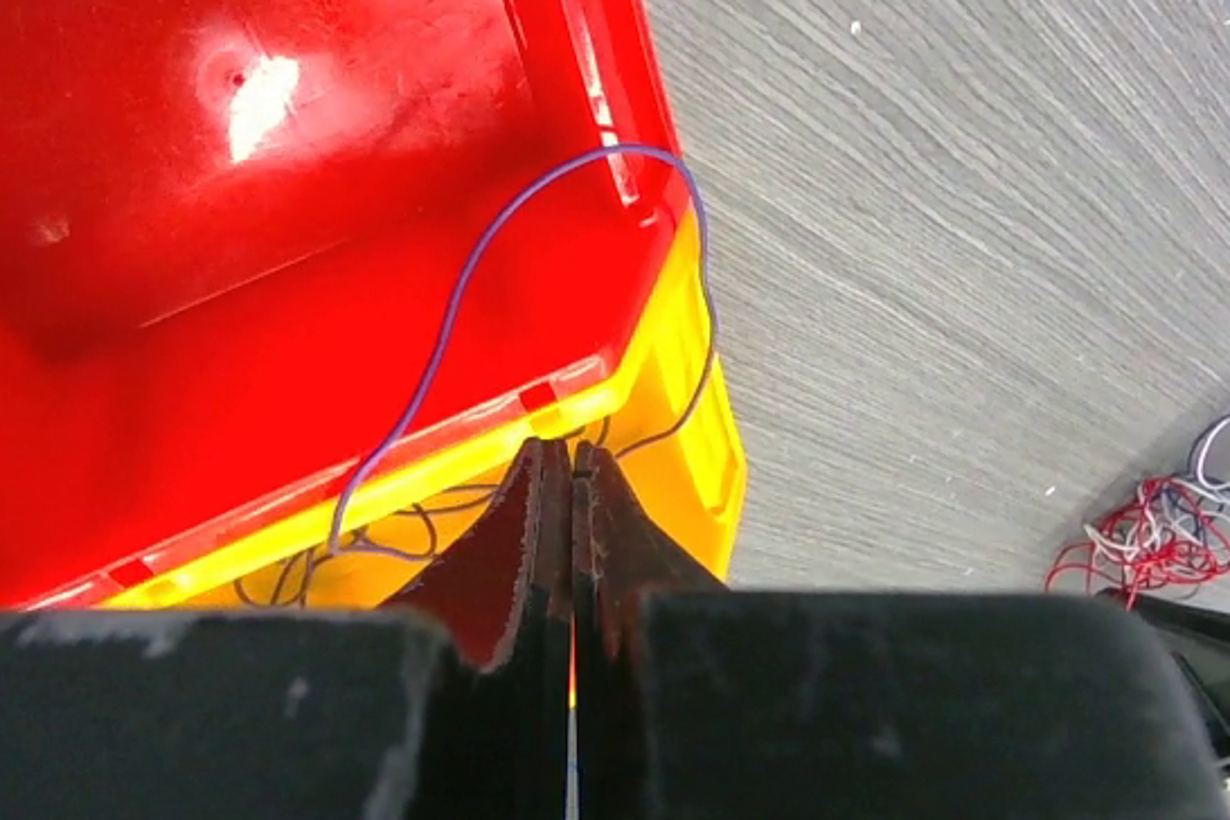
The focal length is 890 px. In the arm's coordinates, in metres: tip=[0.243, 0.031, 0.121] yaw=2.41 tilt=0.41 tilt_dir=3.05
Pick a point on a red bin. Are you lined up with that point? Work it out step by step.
Red bin: pixel (136, 251)
Going straight down, the gripper lands at: (464, 240)
Error right in the picture ≈ -0.075 m
Error up in the picture ≈ -0.007 m
Picture right, in the arm's axes = (cos(yaw), sin(yaw)) = (cos(2.41), sin(2.41)) = (-0.744, 0.668)
Picture up, in the arm's axes = (-sin(yaw), cos(yaw)) = (-0.668, -0.744)
Move = error right * picture right + error up * picture up = -0.075 * (-0.744, 0.668) + (-0.007) * (-0.668, -0.744) = (0.060, -0.045) m
Target = tip + move = (0.243, 0.031) + (0.060, -0.045) = (0.303, -0.014) m
Length of the move = sqrt(0.060^2 + (-0.045)^2) = 0.075 m
Lined up (within 0.02 m)? 0.075 >= 0.02, so no
